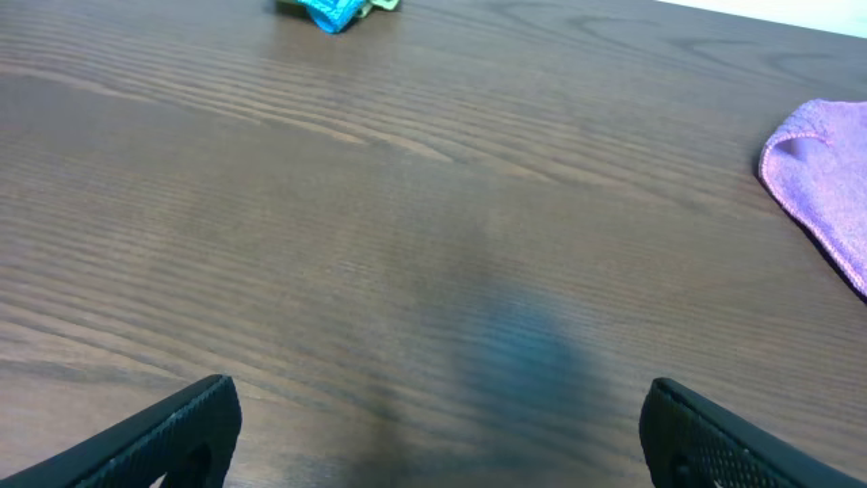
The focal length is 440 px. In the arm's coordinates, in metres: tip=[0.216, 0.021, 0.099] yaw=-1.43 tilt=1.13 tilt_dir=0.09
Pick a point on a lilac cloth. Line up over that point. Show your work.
Lilac cloth: at (814, 155)
Where the gripper would land: below the picture
Gap right in the picture: about 0.315 m
Gap up in the picture: about 0.244 m
Picture right, in the arm's axes = (cos(yaw), sin(yaw)) = (cos(-1.43), sin(-1.43)) = (0.140, -0.990)
Picture up, in the arm's axes = (-sin(yaw), cos(yaw)) = (0.990, 0.140)
Move = gap right * picture right + gap up * picture up = 0.315 * (0.140, -0.990) + 0.244 * (0.990, 0.140) = (0.286, -0.278) m
Target = tip + move = (0.216, 0.021) + (0.286, -0.278) = (0.502, -0.257) m
Length of the move = sqrt(0.286^2 + (-0.278)^2) = 0.399 m
Lined up before the move (within 0.02 m)? 0.399 >= 0.02, so no
